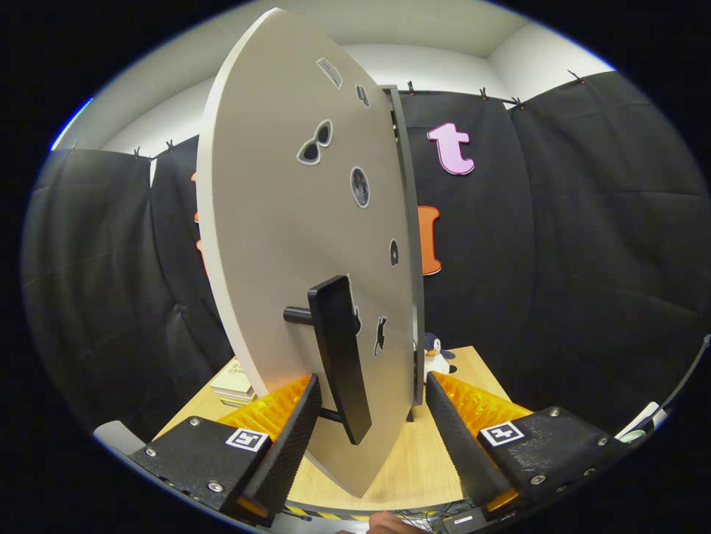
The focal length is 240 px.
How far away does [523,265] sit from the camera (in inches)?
31.92

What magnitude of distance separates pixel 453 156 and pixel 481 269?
1.683 ft

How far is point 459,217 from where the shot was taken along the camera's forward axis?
0.827m

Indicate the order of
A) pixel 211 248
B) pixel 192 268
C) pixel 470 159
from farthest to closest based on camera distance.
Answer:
pixel 192 268 > pixel 470 159 > pixel 211 248

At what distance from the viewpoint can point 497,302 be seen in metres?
0.861

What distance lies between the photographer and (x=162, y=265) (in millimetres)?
963

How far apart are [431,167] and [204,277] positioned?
3.650ft

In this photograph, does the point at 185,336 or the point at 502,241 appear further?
the point at 185,336

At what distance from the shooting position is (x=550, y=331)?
72.8 cm

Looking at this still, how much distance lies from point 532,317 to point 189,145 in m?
1.906

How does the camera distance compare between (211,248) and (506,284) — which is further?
(506,284)

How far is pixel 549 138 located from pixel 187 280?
5.725 feet

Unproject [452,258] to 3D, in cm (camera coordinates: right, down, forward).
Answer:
(36.1, -3.9, 85.9)

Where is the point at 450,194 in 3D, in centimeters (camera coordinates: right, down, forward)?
(34.7, -31.1, 81.4)

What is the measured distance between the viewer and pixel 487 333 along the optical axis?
2.925 ft

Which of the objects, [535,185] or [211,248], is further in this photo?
[535,185]

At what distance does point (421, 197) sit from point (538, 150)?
1.846 ft

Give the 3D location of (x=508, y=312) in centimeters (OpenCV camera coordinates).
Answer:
(64.0, 21.5, 85.8)

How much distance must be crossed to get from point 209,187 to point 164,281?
1274 mm

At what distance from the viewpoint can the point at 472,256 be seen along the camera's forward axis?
84.7 cm

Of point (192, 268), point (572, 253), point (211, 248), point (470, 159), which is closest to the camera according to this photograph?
point (211, 248)

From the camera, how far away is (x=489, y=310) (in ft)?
2.860

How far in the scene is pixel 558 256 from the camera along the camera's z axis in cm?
68.2
